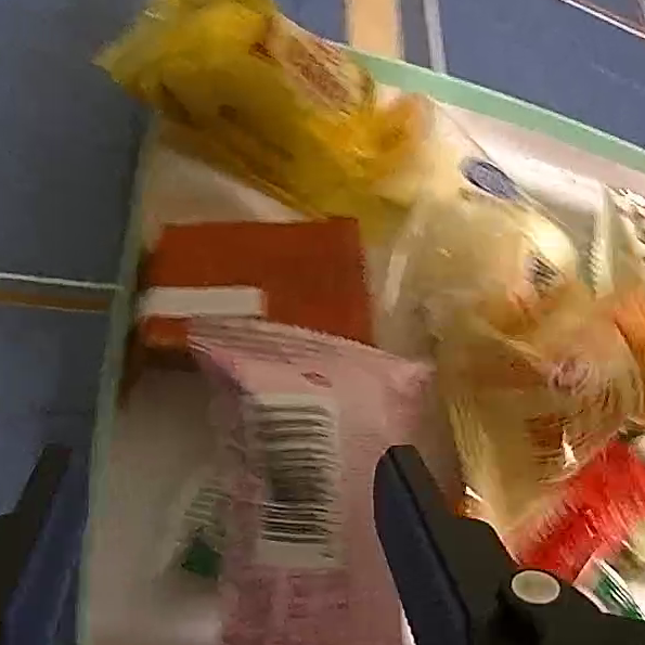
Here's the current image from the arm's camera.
Check which of the green-rimmed box and the pink snack packet at pixel 304,409 is farther from the camera. Tell me briefly. -> The green-rimmed box, I'd say.
Actual length of the yellow bread packet at pixel 256,95, please. Measure in centimetres. Round it. Tell me briefly. -> around 10cm
From where this photo was taken, how far away is the yellow bread packet at pixel 256,95 in centimetres? Round it. Tell me briefly. -> Estimated at 20cm.
